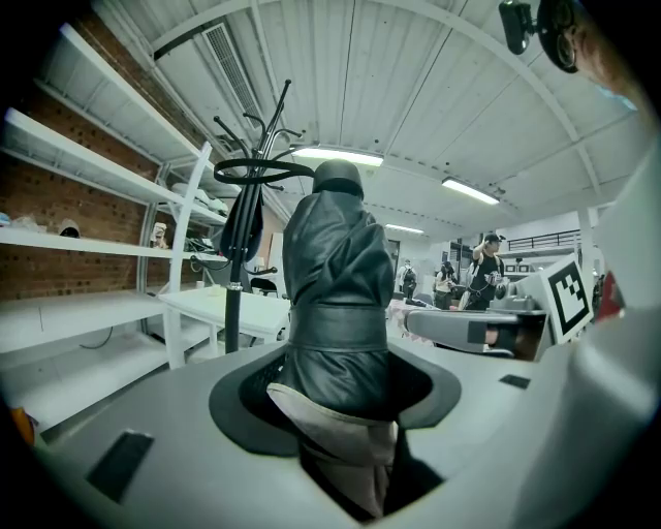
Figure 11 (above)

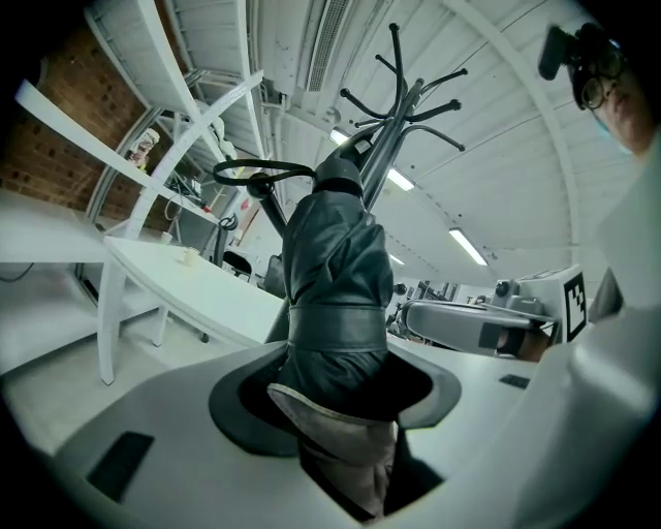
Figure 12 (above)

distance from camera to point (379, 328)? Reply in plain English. The distance from the camera to point (379, 328) is 0.083 m.
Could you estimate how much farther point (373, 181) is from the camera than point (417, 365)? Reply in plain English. The depth offset of point (373, 181) relative to point (417, 365) is 0.167 m.
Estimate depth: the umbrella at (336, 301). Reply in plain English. The distance from the camera to the umbrella at (336, 301) is 0.078 m.
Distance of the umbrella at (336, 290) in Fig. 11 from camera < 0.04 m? no
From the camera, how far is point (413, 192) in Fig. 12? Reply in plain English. Point (413, 192) in Fig. 12 is at a depth of 2.073 m.
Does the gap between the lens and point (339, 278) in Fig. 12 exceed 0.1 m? no
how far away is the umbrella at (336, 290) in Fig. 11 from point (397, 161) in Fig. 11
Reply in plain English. Straight-line distance, point (397, 161) in Fig. 11 to the umbrella at (336, 290) in Fig. 11: 2.658 m.
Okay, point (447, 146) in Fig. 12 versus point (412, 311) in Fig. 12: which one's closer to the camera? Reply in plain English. Depth-wise, of point (447, 146) in Fig. 12 and point (412, 311) in Fig. 12, the nearer is point (412, 311) in Fig. 12.
